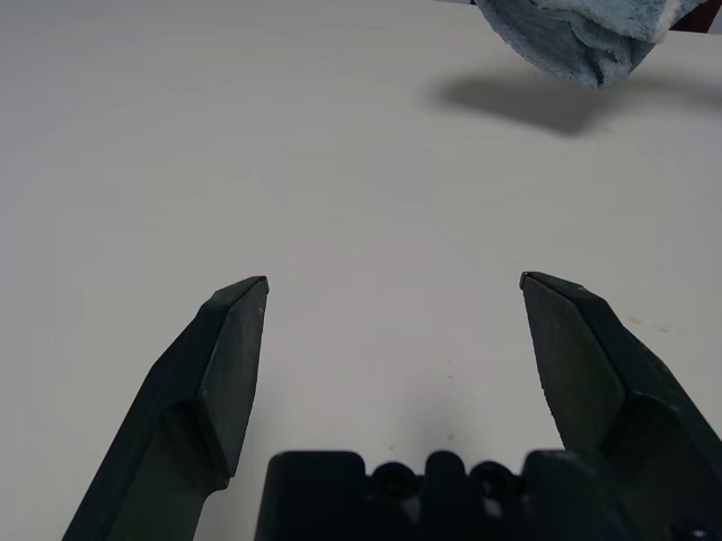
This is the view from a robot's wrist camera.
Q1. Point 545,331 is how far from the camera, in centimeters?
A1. 11.2 centimeters

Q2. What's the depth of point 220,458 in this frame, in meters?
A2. 0.088 meters

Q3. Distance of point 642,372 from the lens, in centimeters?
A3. 8.0 centimeters

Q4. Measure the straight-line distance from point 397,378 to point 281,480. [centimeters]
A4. 16.0 centimeters

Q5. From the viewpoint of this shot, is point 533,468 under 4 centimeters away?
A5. nope

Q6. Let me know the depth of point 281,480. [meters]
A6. 0.064 meters

